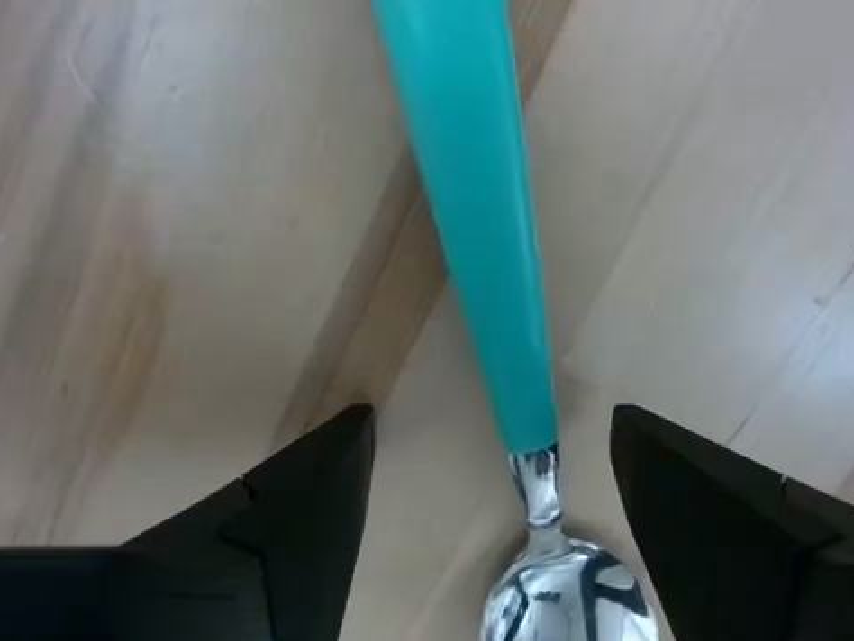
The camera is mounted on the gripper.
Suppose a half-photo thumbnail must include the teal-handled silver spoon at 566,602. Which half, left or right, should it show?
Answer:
right
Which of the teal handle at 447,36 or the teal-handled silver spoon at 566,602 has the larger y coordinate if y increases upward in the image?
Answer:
the teal handle
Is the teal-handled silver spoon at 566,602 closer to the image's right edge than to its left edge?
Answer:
yes
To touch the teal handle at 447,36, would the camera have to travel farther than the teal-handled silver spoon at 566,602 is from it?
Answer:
no
